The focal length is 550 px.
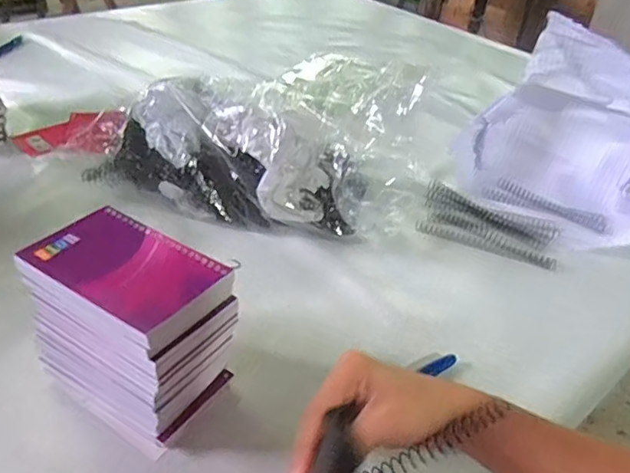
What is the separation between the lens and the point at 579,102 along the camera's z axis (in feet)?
2.25

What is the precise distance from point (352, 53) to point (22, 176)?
728 mm

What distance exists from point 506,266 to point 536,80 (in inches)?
9.95

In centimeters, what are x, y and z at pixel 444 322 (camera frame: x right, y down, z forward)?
(12.7, 8.4, 53.0)

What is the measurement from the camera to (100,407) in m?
0.43

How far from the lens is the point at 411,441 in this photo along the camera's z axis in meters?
0.32

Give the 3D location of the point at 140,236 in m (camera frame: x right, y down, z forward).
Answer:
(-0.128, 0.000, 0.401)

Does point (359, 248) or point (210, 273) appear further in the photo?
point (359, 248)

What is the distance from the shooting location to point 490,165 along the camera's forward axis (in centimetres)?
72.7

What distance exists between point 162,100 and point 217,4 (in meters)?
0.73

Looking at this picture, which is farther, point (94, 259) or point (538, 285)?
point (538, 285)

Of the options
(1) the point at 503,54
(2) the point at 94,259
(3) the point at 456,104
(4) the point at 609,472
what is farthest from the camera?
(1) the point at 503,54

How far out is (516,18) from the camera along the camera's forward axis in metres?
2.39

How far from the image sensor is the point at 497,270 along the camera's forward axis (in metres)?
0.59

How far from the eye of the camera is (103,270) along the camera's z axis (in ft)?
1.21

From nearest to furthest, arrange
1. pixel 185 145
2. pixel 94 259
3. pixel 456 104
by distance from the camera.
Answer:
1. pixel 94 259
2. pixel 185 145
3. pixel 456 104

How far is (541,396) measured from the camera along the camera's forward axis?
0.47 meters

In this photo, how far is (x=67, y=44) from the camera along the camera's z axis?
3.472ft

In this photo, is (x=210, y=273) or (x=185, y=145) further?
(x=185, y=145)

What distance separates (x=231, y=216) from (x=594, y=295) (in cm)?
40.5

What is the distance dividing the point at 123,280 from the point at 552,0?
2325 millimetres

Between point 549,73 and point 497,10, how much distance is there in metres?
1.96

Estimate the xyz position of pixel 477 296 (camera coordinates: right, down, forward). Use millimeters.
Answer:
(168, 62, 558)
